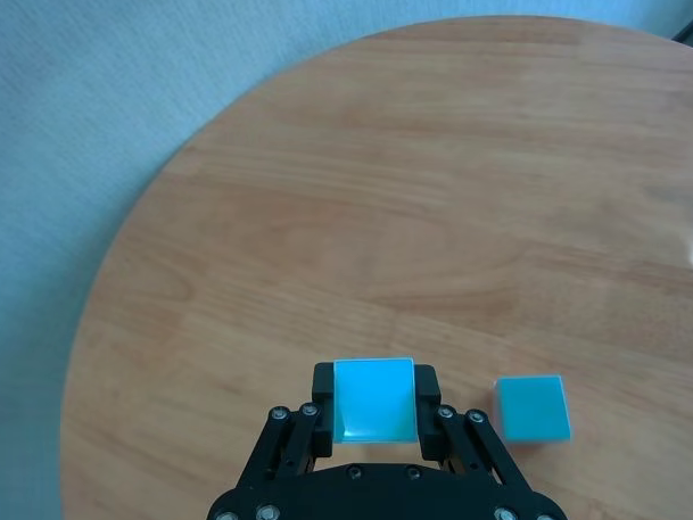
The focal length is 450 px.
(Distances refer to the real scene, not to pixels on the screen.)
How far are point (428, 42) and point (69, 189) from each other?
0.363 meters

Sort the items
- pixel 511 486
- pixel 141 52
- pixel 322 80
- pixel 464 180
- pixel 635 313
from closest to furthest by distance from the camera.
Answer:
pixel 511 486
pixel 635 313
pixel 464 180
pixel 141 52
pixel 322 80

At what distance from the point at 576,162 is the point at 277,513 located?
32.8 centimetres

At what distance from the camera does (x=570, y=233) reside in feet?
1.020

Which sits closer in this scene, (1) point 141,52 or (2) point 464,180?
(2) point 464,180

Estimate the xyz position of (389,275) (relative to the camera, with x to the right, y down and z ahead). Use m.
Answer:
(0.032, 0.012, 0.331)

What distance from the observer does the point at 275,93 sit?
45.2 centimetres

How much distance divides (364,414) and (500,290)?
183 mm

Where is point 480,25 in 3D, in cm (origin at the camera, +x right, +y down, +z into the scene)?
(12.7, -22.2, 42.4)

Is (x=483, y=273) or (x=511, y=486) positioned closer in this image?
(x=511, y=486)

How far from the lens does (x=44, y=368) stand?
1.674 feet

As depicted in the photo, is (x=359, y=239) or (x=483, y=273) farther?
(x=359, y=239)

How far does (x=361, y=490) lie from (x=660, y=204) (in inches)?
12.01

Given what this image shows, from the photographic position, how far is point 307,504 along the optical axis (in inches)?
4.09

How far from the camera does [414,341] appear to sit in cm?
30.4

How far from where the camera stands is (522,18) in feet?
1.358

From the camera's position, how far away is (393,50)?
437 millimetres

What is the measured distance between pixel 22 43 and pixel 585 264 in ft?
1.399

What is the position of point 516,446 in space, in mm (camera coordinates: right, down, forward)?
(100, 110, 260)

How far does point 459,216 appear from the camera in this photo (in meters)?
0.339

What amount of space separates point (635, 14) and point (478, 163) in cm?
91.5

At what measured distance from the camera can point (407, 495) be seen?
4.16 inches

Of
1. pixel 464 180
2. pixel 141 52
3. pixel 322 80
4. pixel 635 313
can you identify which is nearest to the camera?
pixel 635 313
